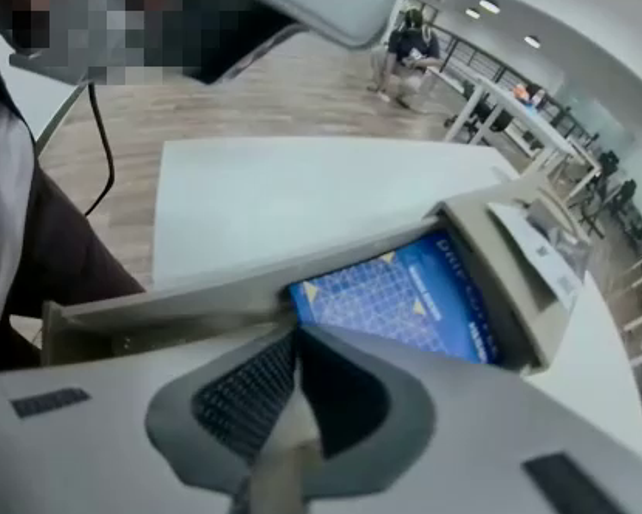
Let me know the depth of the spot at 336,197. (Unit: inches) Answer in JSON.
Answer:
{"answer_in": 8.2}
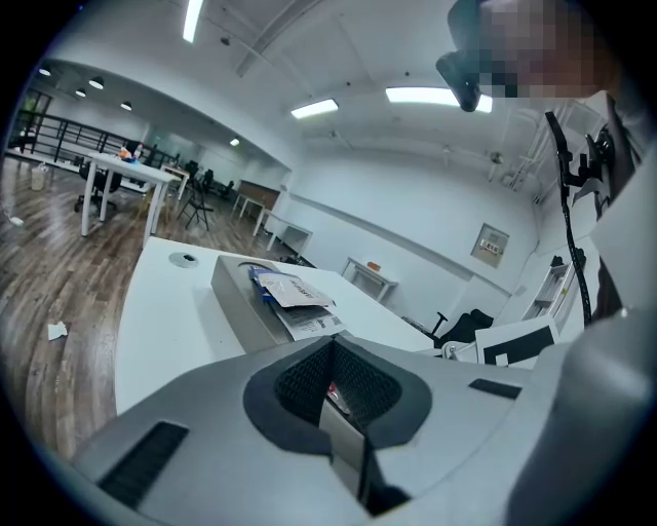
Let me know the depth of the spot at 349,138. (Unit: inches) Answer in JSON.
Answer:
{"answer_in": 115.0}
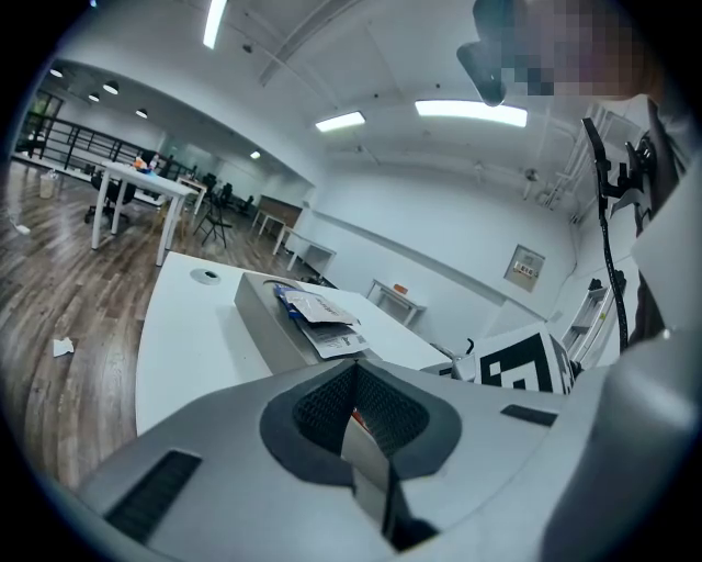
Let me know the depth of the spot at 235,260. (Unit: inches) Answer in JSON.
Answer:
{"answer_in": 85.7}
